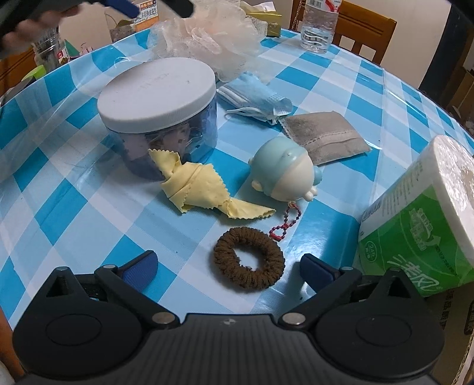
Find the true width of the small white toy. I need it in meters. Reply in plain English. It's about 0.051 m across.
